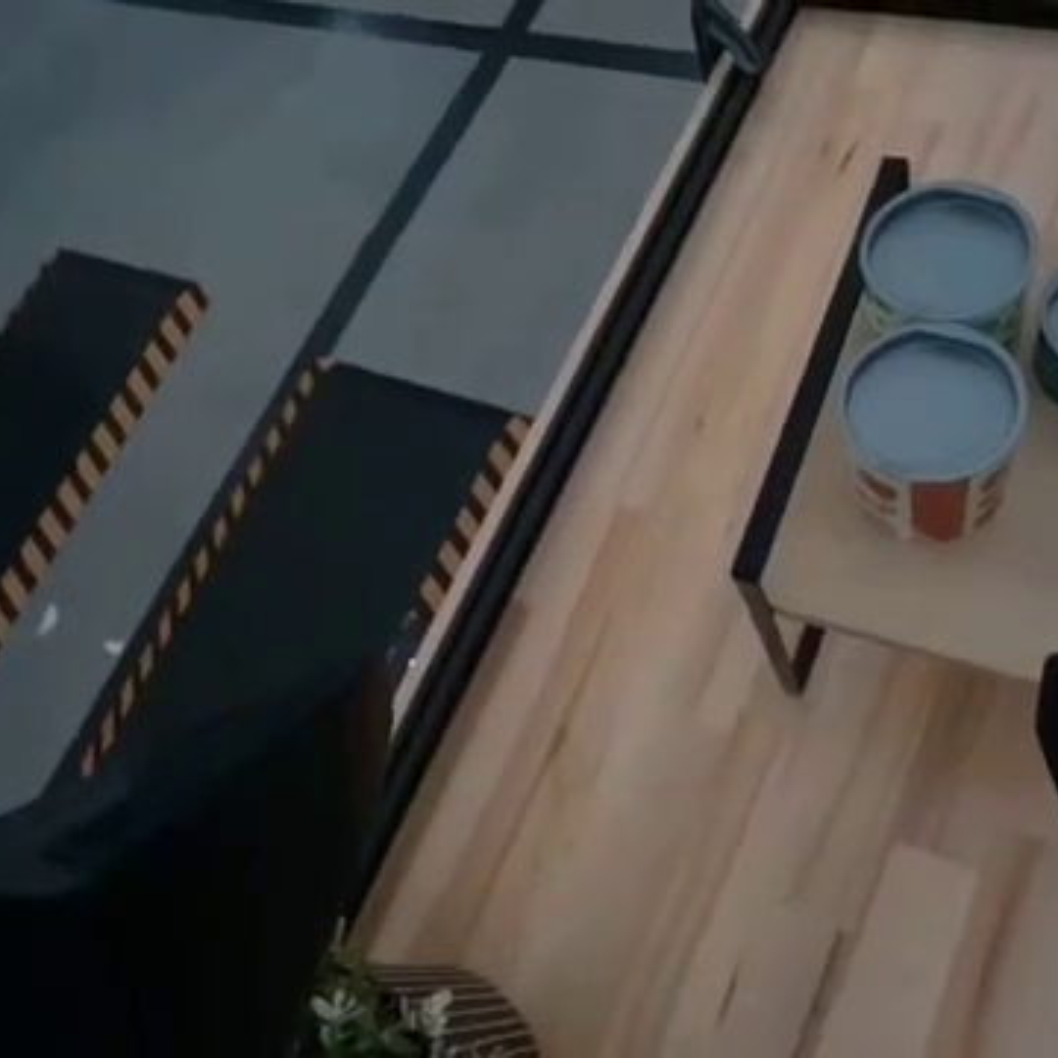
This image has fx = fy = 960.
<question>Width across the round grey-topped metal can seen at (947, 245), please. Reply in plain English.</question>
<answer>The real-world width of the round grey-topped metal can seen at (947, 245) is close to 0.065 m.</answer>
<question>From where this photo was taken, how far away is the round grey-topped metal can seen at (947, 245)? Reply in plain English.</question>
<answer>The camera is separated from the round grey-topped metal can seen at (947, 245) by 0.364 m.</answer>
